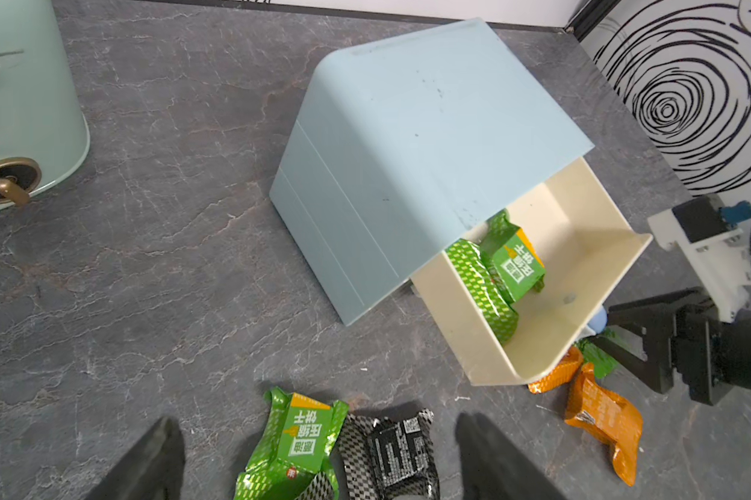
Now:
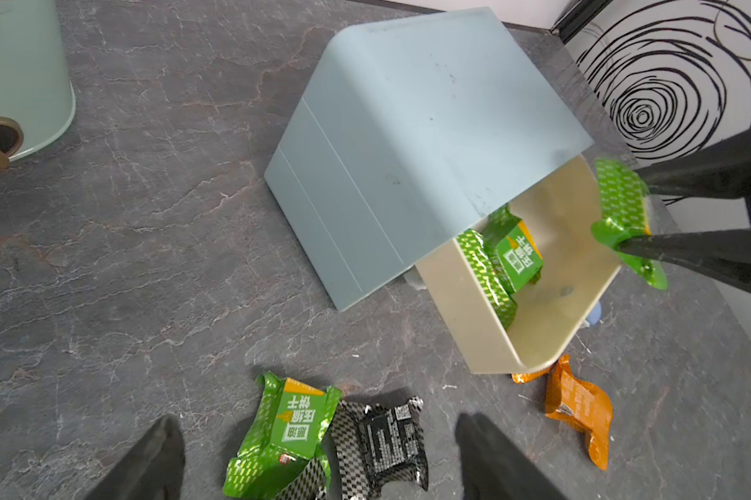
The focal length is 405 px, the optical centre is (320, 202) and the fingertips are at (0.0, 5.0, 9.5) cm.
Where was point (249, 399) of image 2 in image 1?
[258, 414]
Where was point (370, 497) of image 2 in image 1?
out of view
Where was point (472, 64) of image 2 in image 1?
[461, 76]
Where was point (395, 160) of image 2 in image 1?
[383, 177]
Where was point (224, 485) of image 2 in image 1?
[234, 499]
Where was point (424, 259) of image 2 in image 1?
[417, 272]
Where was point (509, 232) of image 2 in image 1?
[507, 241]
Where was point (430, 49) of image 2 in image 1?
[417, 65]
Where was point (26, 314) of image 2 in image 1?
[47, 338]
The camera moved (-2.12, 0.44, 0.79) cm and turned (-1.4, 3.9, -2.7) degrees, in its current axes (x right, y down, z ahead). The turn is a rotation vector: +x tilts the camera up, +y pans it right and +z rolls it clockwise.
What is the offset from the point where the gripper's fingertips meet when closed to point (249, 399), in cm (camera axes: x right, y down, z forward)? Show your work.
Same point in image 1: (258, 414)
Lens distortion: small
With the camera's turn undone = (258, 414) rotated by (1.4, -3.9, 2.7) degrees = (221, 401)
Disparity in x = 221 − 249 = -28 px
Pixels from centre = 221 − 320 = -99 px
Depth = (focal length × move right − pixels from centre × move ahead) / disparity = (405 × (-2.12) − (-99) × 0.79) / (-28) = (-858.6 − (-78.21)) / (-28) = -780.39 / (-28) = 27.9 cm
Right of the camera ≈ -4.8 cm
Down from the camera ≈ 12.7 cm
Offset = (right, down, depth) − fingertips = (-4.8, 12.7, 27.9) − (0.0, 5.0, 9.5) = (-4.8, 7.7, 18.4) cm
Between the fingers? no
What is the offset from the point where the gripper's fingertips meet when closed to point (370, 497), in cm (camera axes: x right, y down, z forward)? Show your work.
Same point in image 1: out of view, so can't triangulate
Depth by eye ≈ 27.6 cm
Right of the camera ≈ 3.4 cm
Down from the camera ≈ 18.9 cm
Offset = (right, down, depth) − fingertips = (3.4, 18.9, 27.6) − (0.0, 5.0, 9.5) = (3.4, 13.9, 18.1) cm
Between the fingers? no
